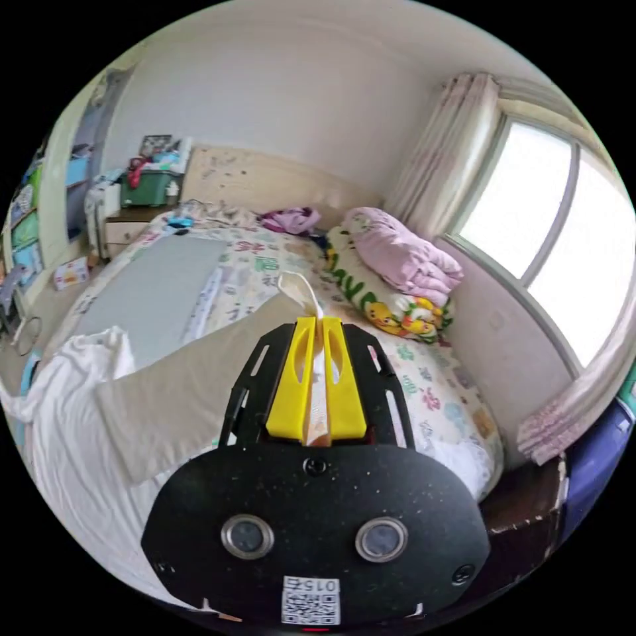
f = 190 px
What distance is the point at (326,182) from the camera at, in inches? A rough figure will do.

It's roughly 63 in from the lens.

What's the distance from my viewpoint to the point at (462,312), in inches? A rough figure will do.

The camera is 43 in from the point at (462,312).

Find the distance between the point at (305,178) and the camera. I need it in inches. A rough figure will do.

Somewhere near 60 in.

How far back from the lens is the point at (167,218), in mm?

Looks like 1017 mm.

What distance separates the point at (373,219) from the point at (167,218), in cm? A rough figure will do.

Roughly 153 cm.

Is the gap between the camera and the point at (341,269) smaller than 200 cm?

Yes

